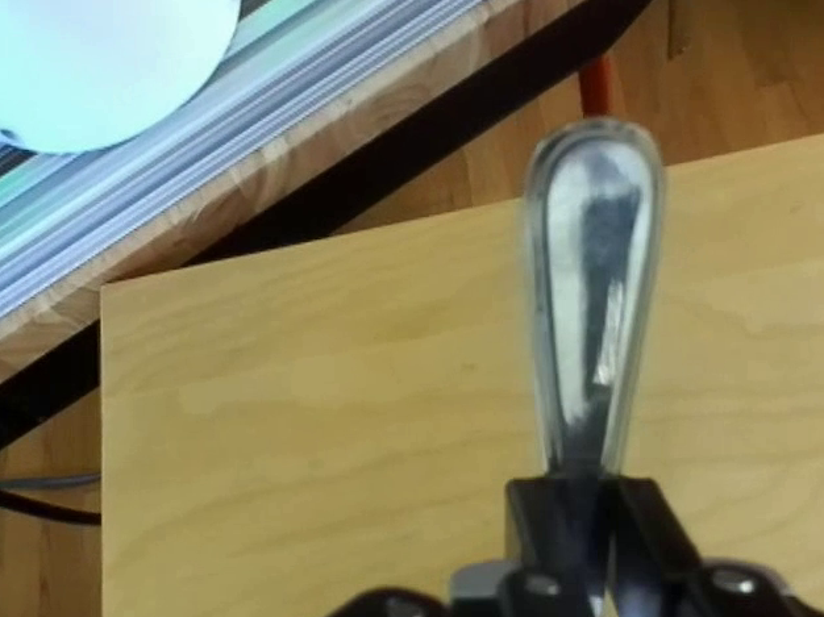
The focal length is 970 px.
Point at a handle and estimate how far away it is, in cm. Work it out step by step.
Location: (596, 283)
Edges: (577, 476), (597, 117)
Size in the image = sqrt((597 - 577)^2 + (476 - 117)^2) = 360 px
Actual size: about 6.0 cm
Depth = focal length * actual size / size in the image = 970 * 6.0 / 360 = 16.2 cm
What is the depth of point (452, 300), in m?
0.434
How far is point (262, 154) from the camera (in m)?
0.469
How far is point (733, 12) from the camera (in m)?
1.385
